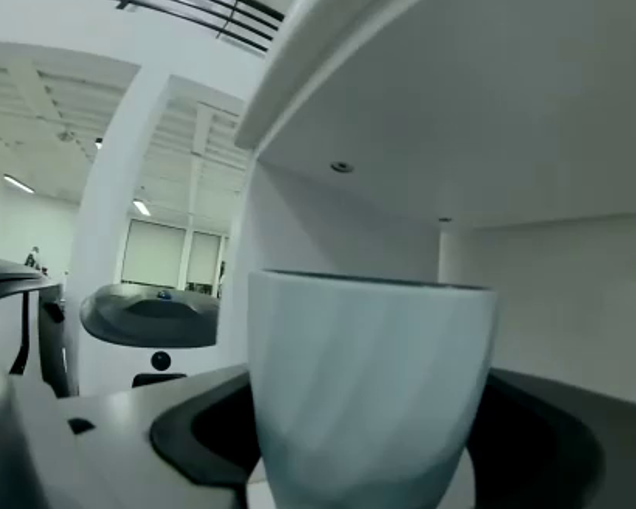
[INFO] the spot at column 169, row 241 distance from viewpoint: 5.319 metres.
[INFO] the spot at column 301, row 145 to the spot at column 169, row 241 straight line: 6.290 metres.
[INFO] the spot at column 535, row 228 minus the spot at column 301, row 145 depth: 0.040 metres.
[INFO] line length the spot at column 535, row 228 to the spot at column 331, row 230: 0.189 metres.
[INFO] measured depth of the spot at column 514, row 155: 0.083 metres.
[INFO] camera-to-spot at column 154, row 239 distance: 5.178 metres.
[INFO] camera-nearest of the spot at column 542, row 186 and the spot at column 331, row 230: The spot at column 542, row 186.
